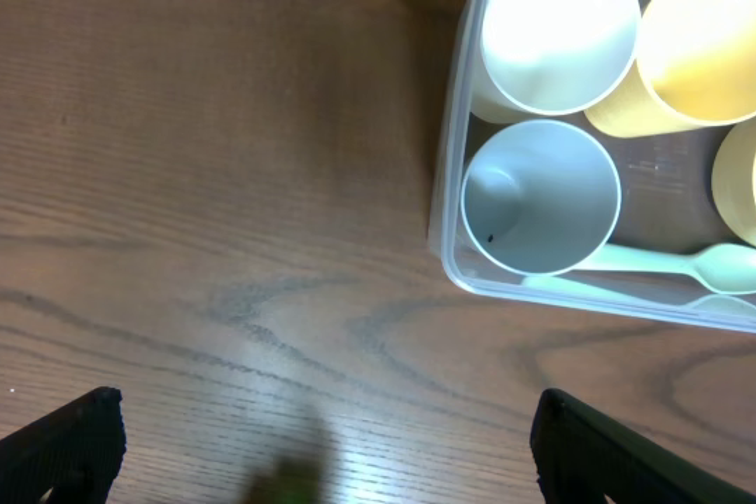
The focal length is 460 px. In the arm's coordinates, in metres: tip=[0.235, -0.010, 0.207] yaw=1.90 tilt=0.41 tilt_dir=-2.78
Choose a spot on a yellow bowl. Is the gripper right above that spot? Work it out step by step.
Yellow bowl: pixel (739, 165)
Where the gripper would land: (323, 286)
Error right in the picture ≈ 0.249 m
Error up in the picture ≈ 0.081 m
Picture right, in the arm's axes = (cos(yaw), sin(yaw)) = (cos(1.90), sin(1.90)) = (-0.323, 0.946)
Picture up, in the arm's axes = (-sin(yaw), cos(yaw)) = (-0.946, -0.323)
Move = error right * picture right + error up * picture up = 0.249 * (-0.323, 0.946) + 0.081 * (-0.946, -0.323) = (-0.157, 0.209) m
New position = tip + move = (0.235, -0.010) + (-0.157, 0.209) = (0.078, 0.199) m
Length of the move = sqrt((-0.157)^2 + 0.209^2) = 0.261 m
Lined up (within 0.02 m)? 0.261 >= 0.02, so no
